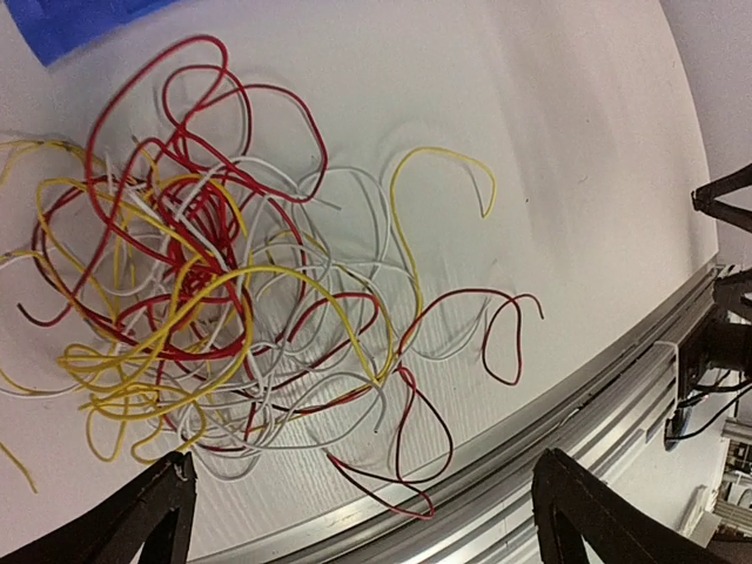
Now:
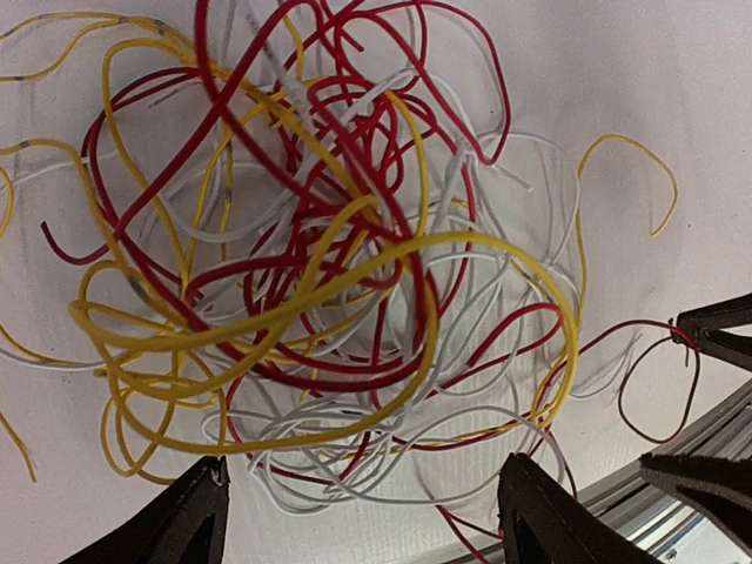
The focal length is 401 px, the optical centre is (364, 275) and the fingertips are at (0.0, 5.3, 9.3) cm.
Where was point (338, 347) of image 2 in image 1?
[213, 343]
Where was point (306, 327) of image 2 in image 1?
[196, 335]
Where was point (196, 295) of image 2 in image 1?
[121, 326]
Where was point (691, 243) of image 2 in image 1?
[532, 214]
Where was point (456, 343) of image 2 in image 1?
[308, 332]
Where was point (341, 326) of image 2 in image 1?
[214, 330]
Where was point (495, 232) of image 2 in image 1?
[323, 247]
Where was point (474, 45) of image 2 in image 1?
[294, 107]
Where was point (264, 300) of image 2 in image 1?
[164, 322]
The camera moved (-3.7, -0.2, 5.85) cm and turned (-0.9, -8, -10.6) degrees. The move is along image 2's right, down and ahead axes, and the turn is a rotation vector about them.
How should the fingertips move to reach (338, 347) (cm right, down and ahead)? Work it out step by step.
Match in image 1: (213, 343)
Lens distortion: too large to triangulate
Estimated depth ≈ 13.0 cm
Right of the camera = (x − centre x) × depth / focal length = (338 − 364) × 13.0 / 401 = -0.8 cm
Down from the camera = (y − centre y) × depth / focal length = (347 − 275) × 13.0 / 401 = 2.3 cm
From the fingertips = (right, down, depth) − fingertips = (-0.8, 2.3, 13.0) − (0.0, 5.3, 9.3) = (-0.8, -3.0, 3.7) cm
Between the fingers? no
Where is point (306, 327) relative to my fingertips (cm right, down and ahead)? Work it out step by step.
Match in image 1: (196, 335)
Lens distortion: too large to triangulate
Estimated depth ≈ 12.3 cm
Right of the camera = (x − centre x) × depth / focal length = (306 − 364) × 12.3 / 401 = -1.8 cm
Down from the camera = (y − centre y) × depth / focal length = (327 − 275) × 12.3 / 401 = 1.6 cm
From the fingertips = (right, down, depth) − fingertips = (-1.8, 1.6, 12.3) − (0.0, 5.3, 9.3) = (-1.8, -3.7, 3.0) cm
Between the fingers? no
